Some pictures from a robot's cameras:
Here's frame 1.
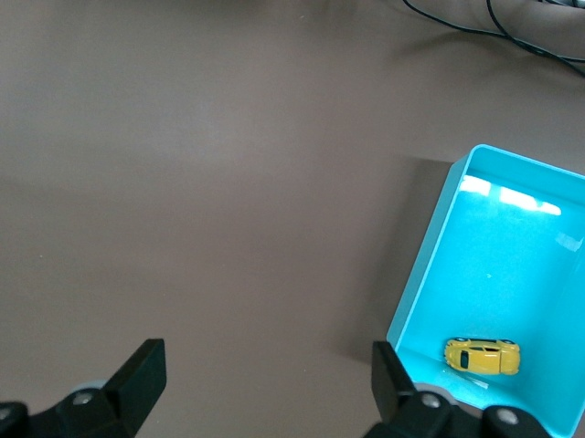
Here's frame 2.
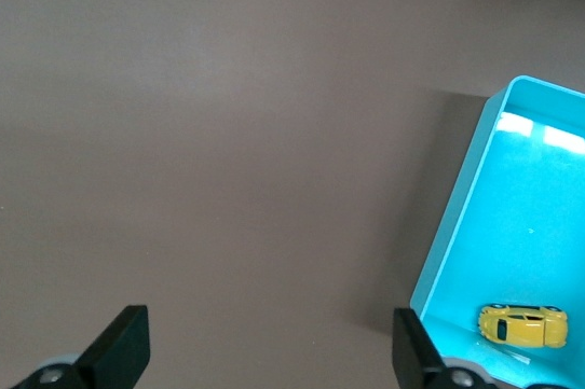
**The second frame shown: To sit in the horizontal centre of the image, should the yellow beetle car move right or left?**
left

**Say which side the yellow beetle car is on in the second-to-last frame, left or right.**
right

